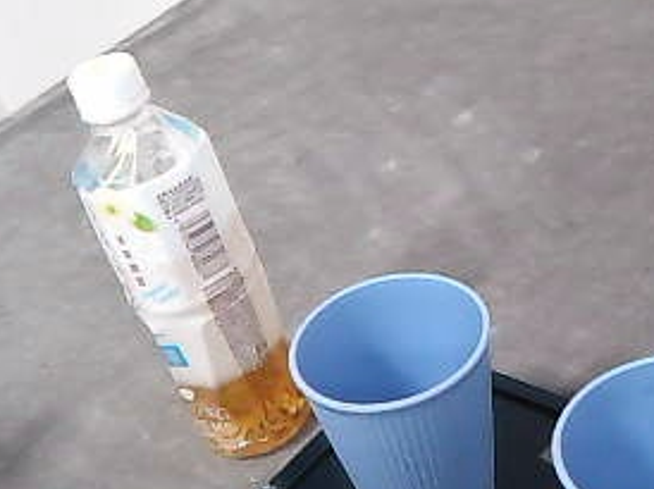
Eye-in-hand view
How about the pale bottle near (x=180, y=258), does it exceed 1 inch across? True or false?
true

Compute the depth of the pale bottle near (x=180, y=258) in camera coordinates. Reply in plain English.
Measured from the camera, the pale bottle near (x=180, y=258) is 18 inches away.

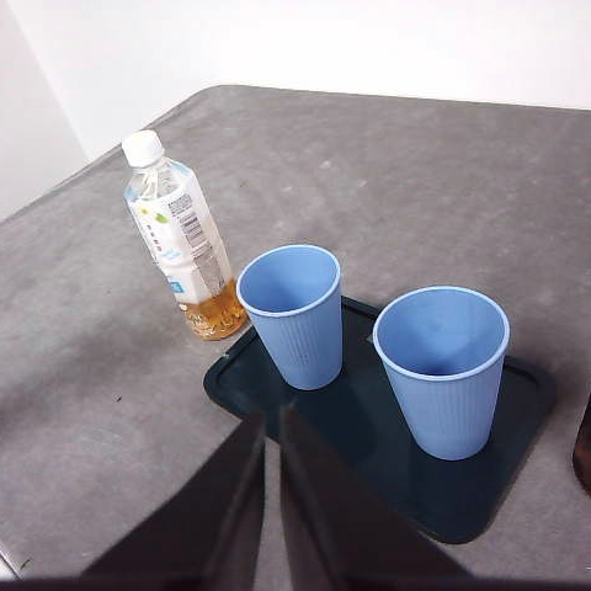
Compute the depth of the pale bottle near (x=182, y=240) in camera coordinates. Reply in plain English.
Measured from the camera, the pale bottle near (x=182, y=240) is 18 inches away.

